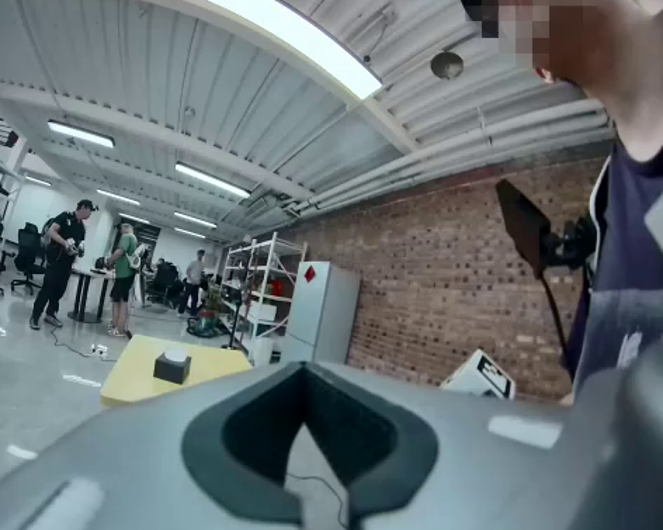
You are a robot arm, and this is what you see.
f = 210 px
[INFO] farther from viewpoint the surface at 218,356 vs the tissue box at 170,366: the surface at 218,356
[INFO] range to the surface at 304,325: 212 centimetres
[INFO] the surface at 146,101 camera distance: 150 centimetres
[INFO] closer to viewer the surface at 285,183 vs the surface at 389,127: the surface at 389,127
